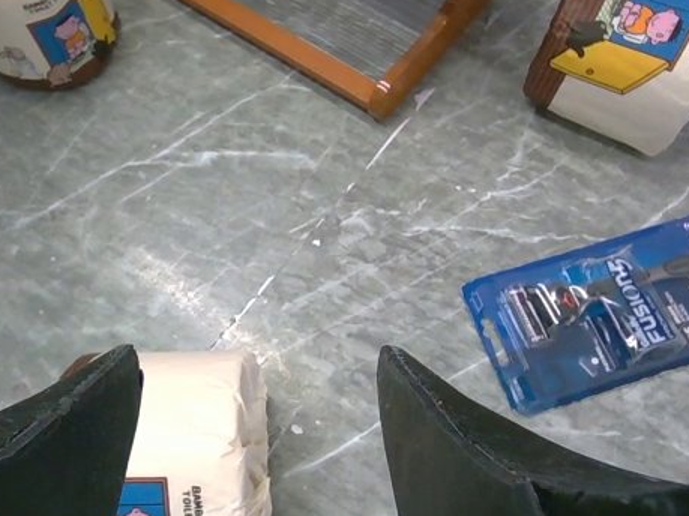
If I slice the image with a vertical cut through the gripper, which piece, right or left, would contain the end cream-and-brown-wrapped roll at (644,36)?

Right

Which side of centre would the end cream-and-brown-wrapped roll appear on in a copy of this photo wrongly mirrored left-to-right once, right or left?

Left

Which of the end cream-and-brown-wrapped roll or the blue packet at (577,324) has the larger y coordinate if y increases upward in the image?

The end cream-and-brown-wrapped roll

Trimming the picture strip by strip from its top, does the blue packet at (577,324) survive longer than the end cream-and-brown-wrapped roll?

Yes

